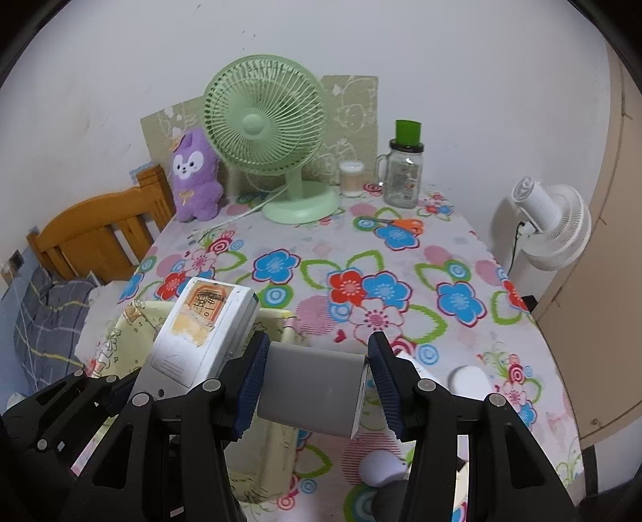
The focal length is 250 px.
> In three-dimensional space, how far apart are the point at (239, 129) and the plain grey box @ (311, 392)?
Around 14.4 inches
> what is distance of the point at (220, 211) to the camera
Around 21.6 inches
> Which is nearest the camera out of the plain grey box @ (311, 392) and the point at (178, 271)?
The plain grey box @ (311, 392)
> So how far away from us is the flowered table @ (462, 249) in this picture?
Around 15.3 inches
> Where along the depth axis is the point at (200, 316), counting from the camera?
Around 4.5 inches
